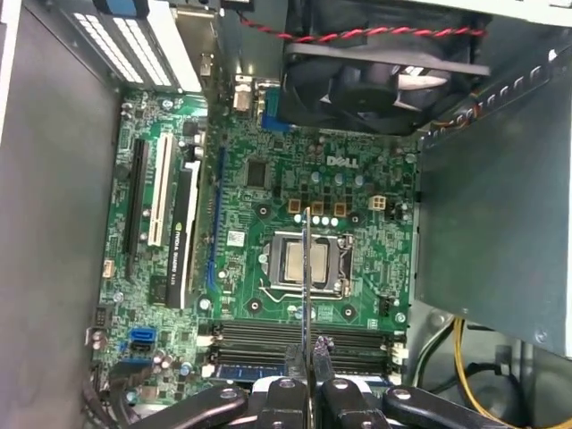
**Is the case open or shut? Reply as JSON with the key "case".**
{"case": "open"}

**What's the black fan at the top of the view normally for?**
It moves air through the case to keep the parts cool.

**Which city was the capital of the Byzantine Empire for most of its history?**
Constantinople

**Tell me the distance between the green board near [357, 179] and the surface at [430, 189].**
About 6.2 cm.

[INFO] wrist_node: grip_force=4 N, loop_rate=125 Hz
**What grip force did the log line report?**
4 N

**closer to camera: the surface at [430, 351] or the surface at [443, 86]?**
That's the surface at [443, 86].

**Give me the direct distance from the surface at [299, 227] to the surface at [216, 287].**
I get 8.0 cm.

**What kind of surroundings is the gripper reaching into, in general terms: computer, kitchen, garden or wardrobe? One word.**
Computer

